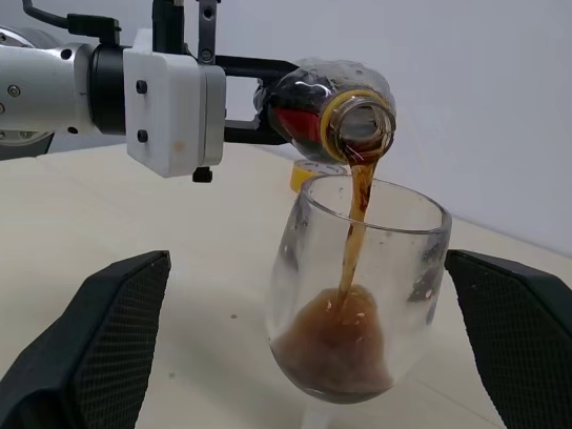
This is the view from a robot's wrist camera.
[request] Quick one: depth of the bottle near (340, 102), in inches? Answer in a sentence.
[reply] The distance between the lens and the bottle near (340, 102) is 6 in.
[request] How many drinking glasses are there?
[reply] There is one drinking glass.
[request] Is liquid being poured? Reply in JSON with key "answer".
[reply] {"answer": "yes"}
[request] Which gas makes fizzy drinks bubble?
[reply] Carbon dioxide makes fizzy drinks bubble.
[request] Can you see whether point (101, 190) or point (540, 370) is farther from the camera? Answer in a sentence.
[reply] Of the pair point (101, 190) and point (540, 370), the one farther out is point (101, 190).
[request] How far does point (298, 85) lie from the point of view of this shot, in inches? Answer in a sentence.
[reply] Point (298, 85) appears at a camera distance of 7 in.
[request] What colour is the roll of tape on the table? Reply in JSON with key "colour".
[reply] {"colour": "yellow"}
